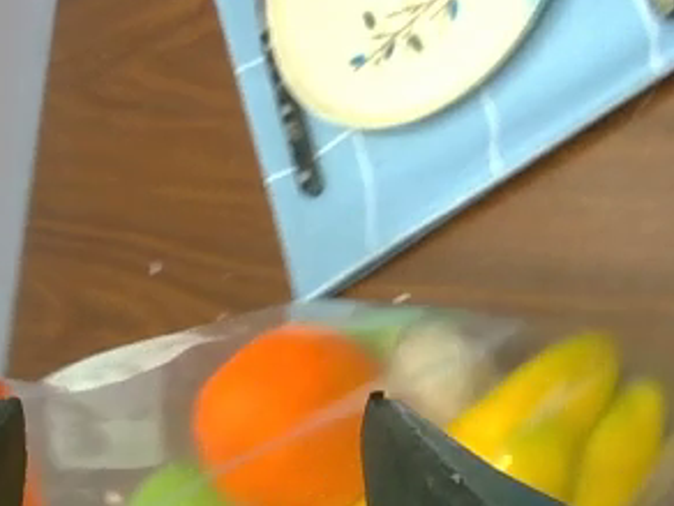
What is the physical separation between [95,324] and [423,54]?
14.01 inches

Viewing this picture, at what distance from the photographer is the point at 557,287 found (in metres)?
0.431

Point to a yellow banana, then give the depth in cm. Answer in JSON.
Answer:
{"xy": [562, 405], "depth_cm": 33.7}

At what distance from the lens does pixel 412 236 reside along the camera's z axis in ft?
1.583

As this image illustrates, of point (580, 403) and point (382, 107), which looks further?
point (382, 107)

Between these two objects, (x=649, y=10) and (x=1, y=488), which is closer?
(x=1, y=488)

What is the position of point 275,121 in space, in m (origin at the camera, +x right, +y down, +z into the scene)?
(-0.039, -0.080, 0.565)

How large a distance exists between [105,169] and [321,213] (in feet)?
0.856

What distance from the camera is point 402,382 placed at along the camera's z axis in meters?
0.371

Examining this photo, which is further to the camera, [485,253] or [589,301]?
[485,253]

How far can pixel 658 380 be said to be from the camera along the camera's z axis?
394 mm

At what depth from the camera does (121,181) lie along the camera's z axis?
0.701 meters

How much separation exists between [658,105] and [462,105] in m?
0.099

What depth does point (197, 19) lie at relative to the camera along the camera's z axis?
0.652 metres

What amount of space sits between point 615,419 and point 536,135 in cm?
14.7

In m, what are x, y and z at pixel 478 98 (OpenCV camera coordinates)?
(0.068, -0.076, 0.470)

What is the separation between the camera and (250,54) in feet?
1.925

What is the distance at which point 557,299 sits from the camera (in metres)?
0.431
